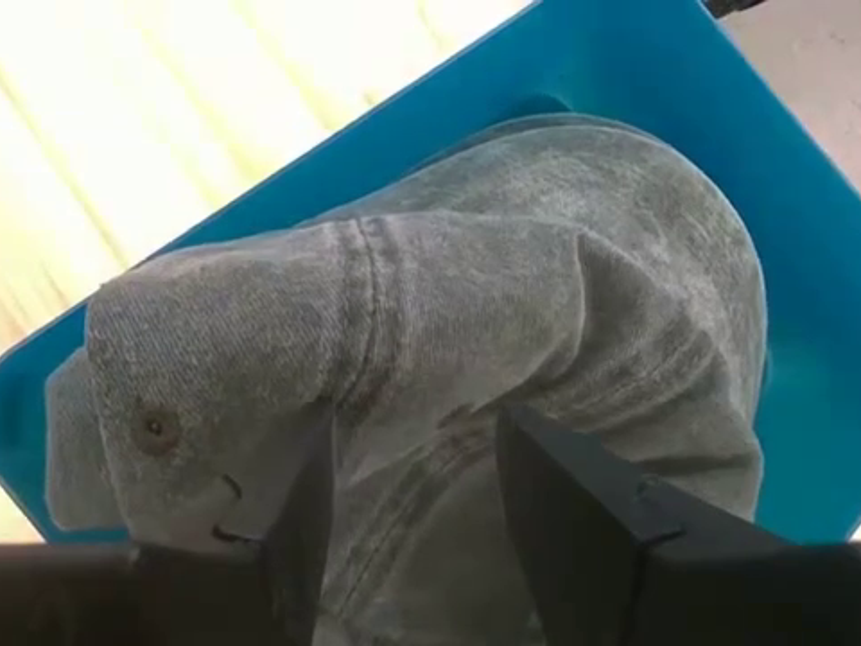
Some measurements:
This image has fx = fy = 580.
Moving the blue plastic bin at pixel (704, 108) toward the grey denim cap at pixel (517, 307): up or down, as seen in the picture?

down

In the frame, is the blue plastic bin at pixel (704, 108) to the right or to the left of the grey denim cap at pixel (517, 307)?

right

With respect to the camera, is the grey denim cap at pixel (517, 307) moved farther or closer when it's brought to the blue plastic bin at pixel (704, 108)?

farther

